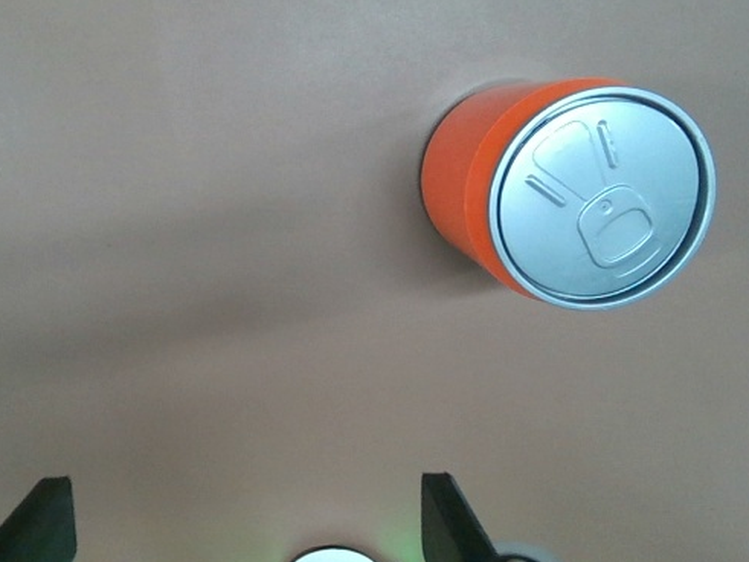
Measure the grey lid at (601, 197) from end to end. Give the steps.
Physical size ≈ 16.3 cm
Edges: (490, 197), (713, 197)
Size in the image = 713 - 490 = 223 px
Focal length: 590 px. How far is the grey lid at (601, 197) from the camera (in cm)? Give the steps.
Distance from the camera = focal length × physical size / size in the image = 590 × 16.3 / 223 = 43.1 cm
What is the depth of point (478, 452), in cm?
71.0
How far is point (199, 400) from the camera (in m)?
0.697
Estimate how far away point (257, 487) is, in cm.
72.8
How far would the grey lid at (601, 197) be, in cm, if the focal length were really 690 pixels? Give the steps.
Distance from the camera = focal length × physical size / size in the image = 690 × 16.3 / 223 = 50.4 cm
